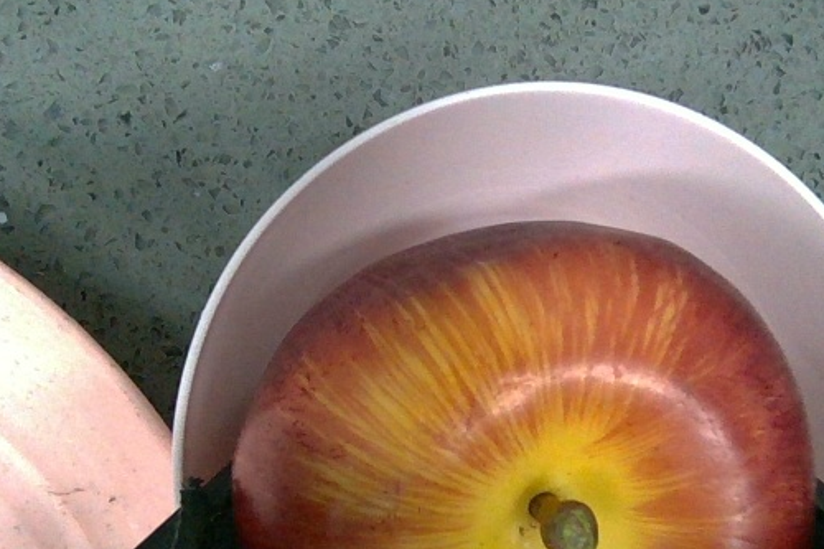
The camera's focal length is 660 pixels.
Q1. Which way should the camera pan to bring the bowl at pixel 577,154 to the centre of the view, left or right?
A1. Right.

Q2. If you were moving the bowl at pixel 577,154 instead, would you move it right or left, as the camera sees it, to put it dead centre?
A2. Left.

